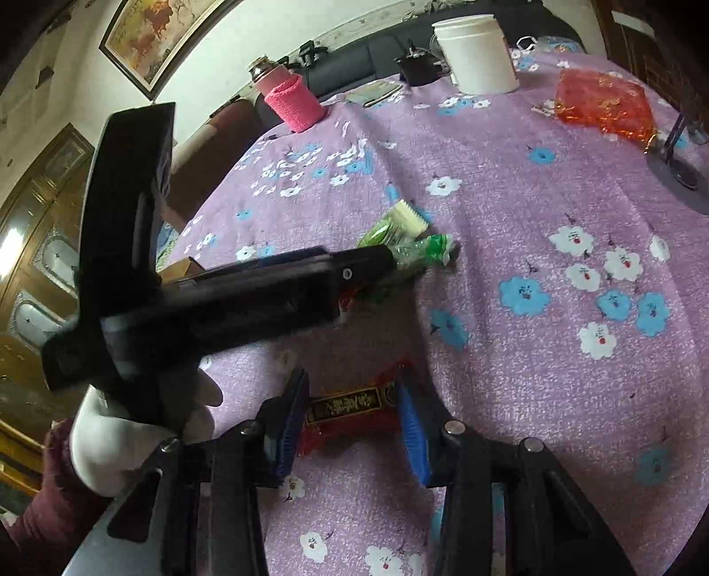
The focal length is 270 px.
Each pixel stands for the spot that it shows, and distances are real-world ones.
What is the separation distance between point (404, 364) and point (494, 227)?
0.330 ft

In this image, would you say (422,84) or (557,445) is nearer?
(557,445)

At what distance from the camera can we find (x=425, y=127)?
0.238 meters

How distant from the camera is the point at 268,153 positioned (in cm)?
48.9

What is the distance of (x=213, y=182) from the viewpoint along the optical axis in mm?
1333

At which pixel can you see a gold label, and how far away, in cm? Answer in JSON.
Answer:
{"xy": [346, 407], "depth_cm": 11.8}

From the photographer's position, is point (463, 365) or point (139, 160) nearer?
point (139, 160)

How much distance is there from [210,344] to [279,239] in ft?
0.668

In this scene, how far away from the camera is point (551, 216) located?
0.416 feet

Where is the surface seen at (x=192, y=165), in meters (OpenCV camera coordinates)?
(-0.870, -0.785, 1.193)

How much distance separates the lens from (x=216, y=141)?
1.287 meters

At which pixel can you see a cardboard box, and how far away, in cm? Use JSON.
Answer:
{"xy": [186, 265], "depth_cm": 29.2}

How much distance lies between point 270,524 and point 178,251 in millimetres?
499

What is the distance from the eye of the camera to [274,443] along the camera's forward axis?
7.3cm

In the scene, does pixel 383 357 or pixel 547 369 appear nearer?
pixel 547 369

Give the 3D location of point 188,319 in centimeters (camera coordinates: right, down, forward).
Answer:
(-4.8, 0.4, 7.1)

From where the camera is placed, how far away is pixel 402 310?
0.501 ft

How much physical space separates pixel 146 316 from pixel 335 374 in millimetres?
110

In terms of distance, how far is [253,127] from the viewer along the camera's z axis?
1.474 m

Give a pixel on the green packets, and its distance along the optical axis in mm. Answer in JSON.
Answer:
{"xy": [399, 234], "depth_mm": 157}
